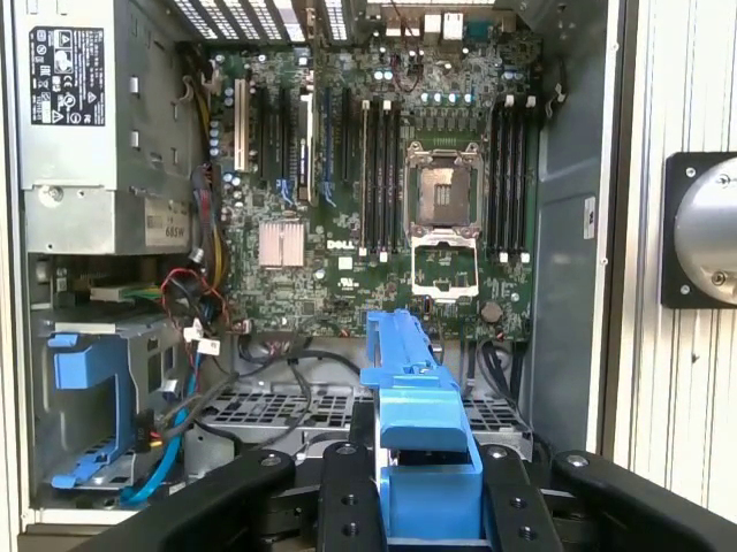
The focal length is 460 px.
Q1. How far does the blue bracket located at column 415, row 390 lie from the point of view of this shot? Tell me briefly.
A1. Close to 5 inches.

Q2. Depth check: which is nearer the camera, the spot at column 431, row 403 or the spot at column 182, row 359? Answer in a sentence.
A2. The spot at column 431, row 403 is in front.

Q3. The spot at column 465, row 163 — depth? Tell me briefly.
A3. 17 inches or so.

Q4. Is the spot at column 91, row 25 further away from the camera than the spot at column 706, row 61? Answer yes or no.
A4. no

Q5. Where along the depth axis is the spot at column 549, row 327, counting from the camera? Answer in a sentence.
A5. It's 16 inches away.

